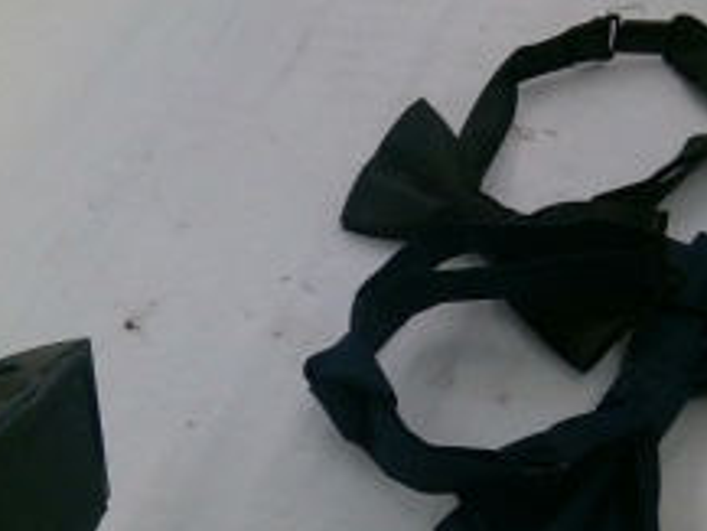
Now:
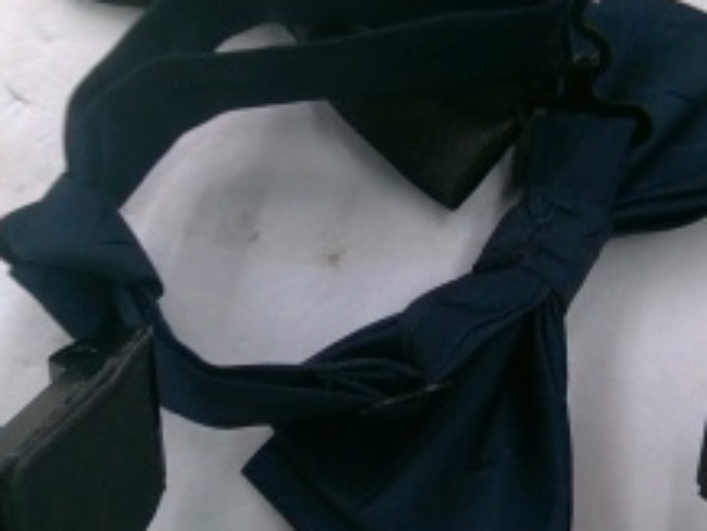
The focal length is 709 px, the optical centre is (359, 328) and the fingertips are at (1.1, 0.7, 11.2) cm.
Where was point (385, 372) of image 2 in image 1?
[533, 457]
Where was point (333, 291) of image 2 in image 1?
[502, 419]
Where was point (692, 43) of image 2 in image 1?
out of view
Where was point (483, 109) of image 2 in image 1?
[608, 308]
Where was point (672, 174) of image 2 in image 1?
out of view
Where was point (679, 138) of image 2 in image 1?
out of view
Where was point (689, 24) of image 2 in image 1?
out of view
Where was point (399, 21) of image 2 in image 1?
[552, 253]
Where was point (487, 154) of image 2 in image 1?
[609, 337]
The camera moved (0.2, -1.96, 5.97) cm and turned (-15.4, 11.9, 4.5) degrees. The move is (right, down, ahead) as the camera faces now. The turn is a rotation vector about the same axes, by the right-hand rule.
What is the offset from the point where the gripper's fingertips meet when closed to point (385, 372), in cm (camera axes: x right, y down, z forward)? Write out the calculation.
Same point in image 1: (533, 457)
Lens distortion: small
With the camera's turn undone = (533, 457) rotated by (15.4, -11.9, -4.5) degrees = (382, 256)
Parallax in y = 256 - 372 = -116 px
Pixels from centre = 256 - 328 = -72 px
Depth = (focal length · move down - pixels from centre · move ahead) / parallax = (709 · (-1.96) - (-72) · 5.97) / (-116) = (-1389.64 - (-429.84)) / (-116) = -959.8 / (-116) = 8.3 cm
Right of the camera = (x - centre x) · depth / focal length = (385 - 359) · 8.3 / 709 = 0.3 cm
Down from the camera = (y - centre y) · depth / focal length = (372 - 328) · 8.3 / 709 = 0.5 cm
From the fingertips = (right, down, depth) - fingertips = (0.3, 0.5, 8.3) - (1.1, 0.7, 11.2) = (-0.8, -0.2, -2.9) cm
Between the fingers? maybe
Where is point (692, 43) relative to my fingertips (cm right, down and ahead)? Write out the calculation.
Same point in image 1: out of view, so can't triangulate
Estimated depth ≈ 11.0 cm
Right of the camera = (x - centre x) · depth / focal length = (692 - 359) · 11.0 / 709 = 5.2 cm
Down from the camera = (y - centre y) · depth / focal length = (43 - 328) · 11.0 / 709 = -4.4 cm
From the fingertips = (right, down, depth) - fingertips = (5.2, -4.4, 11.0) - (1.1, 0.7, 11.2) = (4.1, -5.1, -0.2) cm
Between the fingers? no
